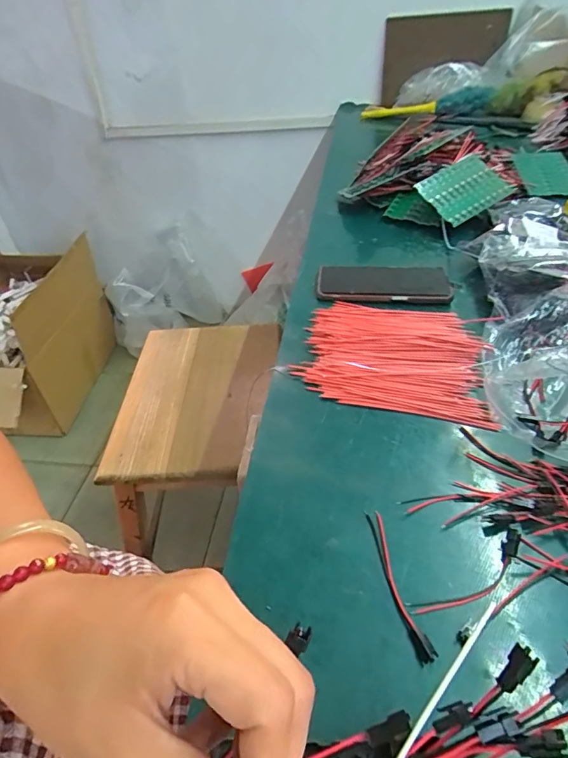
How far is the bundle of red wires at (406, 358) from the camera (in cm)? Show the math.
Opposite edges: (289, 371), (488, 407)
True span ≈ 20.8 cm
Span in pixels = √((488 - 289)² + (407 - 371)²) = 202 px
Focal length ≈ 450 px
Distance from the camera = focal length · true span / span in pixels = 450 · 20.8 / 202 = 46.3 cm
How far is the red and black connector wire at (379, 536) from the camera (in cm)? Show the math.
Opposite edges: (368, 514), (429, 663)
True span ≈ 10.6 cm
Span in pixels = √((429 - 368)² + (663 - 514)²) = 161 px
Distance from the camera = focal length · true span / span in pixels = 450 · 10.6 / 161 = 29.6 cm
